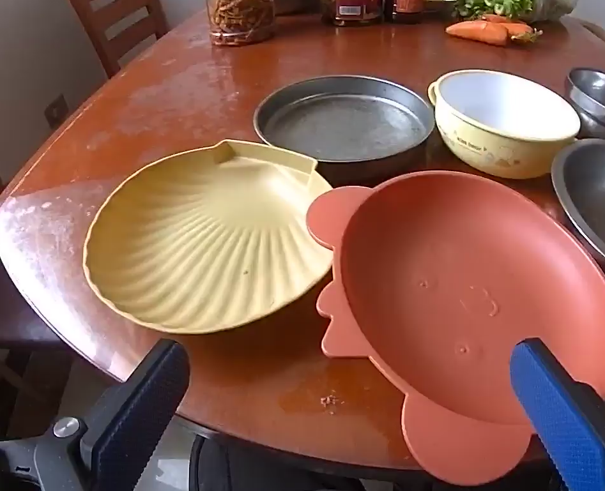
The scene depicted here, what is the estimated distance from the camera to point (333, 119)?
31.7 centimetres

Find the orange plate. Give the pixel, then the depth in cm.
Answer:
[478, 294], 18.3 cm

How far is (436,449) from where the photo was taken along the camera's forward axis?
0.112 m

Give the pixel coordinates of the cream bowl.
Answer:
(504,122)

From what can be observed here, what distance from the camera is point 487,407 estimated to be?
0.461 ft

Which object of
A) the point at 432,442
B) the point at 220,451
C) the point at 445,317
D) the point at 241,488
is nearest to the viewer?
the point at 432,442

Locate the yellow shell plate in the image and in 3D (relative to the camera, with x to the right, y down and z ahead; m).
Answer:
(210, 237), at (-0.055, -0.005, 0.228)

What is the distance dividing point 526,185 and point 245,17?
416mm

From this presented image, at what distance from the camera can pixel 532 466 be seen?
0.421 ft

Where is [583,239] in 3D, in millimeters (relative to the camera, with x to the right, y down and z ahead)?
(142, -2, 162)

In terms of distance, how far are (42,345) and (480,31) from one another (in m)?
0.871

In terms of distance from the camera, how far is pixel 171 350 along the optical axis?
0.338 feet

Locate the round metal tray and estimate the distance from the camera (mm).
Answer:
[344, 125], 310 mm

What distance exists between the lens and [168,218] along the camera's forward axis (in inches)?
9.51

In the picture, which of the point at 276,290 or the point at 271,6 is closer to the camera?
the point at 276,290

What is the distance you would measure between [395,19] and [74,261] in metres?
0.544

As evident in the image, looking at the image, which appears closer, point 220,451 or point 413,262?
point 413,262

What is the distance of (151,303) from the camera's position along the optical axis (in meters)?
0.192

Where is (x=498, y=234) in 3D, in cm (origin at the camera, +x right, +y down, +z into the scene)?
(11.0, -0.6, 20.2)

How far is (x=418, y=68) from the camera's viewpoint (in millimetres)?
397

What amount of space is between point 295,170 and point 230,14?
1.139ft
